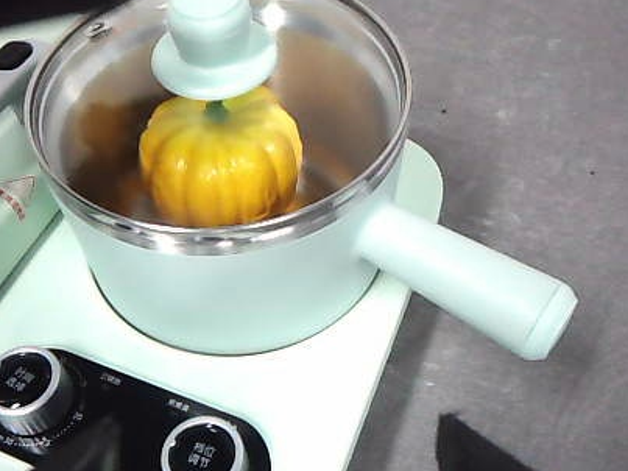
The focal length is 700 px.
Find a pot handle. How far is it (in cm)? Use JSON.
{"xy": [505, 298], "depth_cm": 25.7}
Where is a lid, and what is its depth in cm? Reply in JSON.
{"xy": [335, 75], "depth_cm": 32.7}
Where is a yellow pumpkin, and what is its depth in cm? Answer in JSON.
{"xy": [222, 161], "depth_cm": 32.4}
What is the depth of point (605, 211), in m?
0.429
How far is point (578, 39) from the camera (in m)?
0.523
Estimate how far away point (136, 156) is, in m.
0.357
